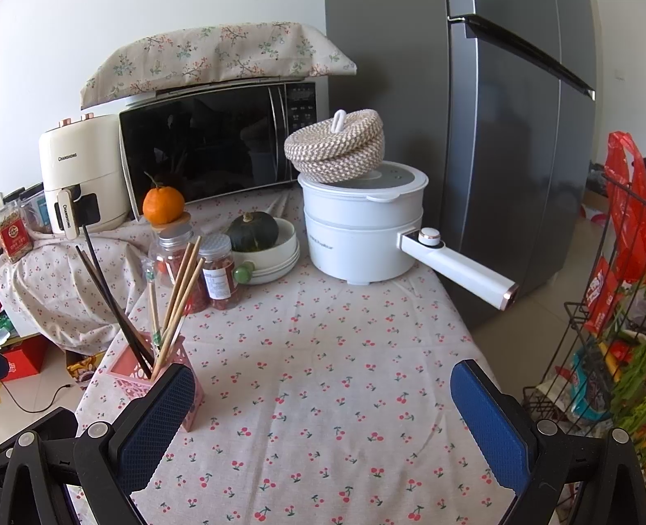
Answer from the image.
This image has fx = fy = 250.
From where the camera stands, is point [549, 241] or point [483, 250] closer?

point [483, 250]

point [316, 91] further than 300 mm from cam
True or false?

true

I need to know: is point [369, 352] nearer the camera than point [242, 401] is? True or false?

false

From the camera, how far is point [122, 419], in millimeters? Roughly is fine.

66 mm

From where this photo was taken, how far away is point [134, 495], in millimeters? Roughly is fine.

213 mm

